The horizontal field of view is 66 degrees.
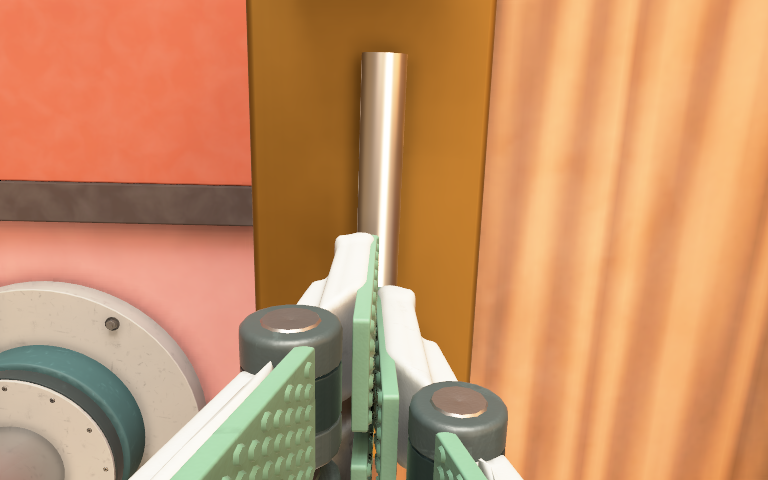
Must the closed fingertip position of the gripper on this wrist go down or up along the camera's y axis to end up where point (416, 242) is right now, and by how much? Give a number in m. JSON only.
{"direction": "up", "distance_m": 0.032}

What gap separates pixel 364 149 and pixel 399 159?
0.013 metres

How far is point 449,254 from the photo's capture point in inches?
9.27

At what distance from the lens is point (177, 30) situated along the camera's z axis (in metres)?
0.948

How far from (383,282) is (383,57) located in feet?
0.263

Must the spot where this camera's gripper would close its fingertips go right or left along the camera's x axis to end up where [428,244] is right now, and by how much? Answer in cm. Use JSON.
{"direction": "right", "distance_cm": 2.0}

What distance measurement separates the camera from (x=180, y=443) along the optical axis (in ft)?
0.286

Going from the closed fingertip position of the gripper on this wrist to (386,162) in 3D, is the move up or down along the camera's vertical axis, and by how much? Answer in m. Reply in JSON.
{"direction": "up", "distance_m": 0.060}

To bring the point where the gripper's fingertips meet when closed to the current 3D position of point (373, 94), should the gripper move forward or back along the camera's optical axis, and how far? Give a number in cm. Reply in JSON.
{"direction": "forward", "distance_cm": 3.2}

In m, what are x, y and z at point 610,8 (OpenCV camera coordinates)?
(0.087, -0.089, 0.230)

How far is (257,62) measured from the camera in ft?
0.707

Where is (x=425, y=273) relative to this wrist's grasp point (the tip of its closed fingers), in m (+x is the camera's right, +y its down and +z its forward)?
(0.019, -0.019, 0.065)

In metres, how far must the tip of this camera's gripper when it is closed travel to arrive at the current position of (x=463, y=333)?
0.080

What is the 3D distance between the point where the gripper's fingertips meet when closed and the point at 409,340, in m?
0.026

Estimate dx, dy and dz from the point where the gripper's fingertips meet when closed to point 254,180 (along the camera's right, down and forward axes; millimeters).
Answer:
(-47, -55, 54)

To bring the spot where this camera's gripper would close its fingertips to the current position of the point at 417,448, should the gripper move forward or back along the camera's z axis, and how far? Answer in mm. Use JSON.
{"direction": "back", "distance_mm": 56}

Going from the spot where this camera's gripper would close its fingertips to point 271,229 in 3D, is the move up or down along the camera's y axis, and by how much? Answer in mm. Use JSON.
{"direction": "up", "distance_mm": 37}

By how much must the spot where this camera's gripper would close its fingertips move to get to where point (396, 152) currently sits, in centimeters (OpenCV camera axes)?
(0.7, -6.4, 3.8)

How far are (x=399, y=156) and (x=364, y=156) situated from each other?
1.3 cm

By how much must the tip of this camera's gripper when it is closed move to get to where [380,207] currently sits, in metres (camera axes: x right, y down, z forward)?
(0.002, -0.044, 0.041)
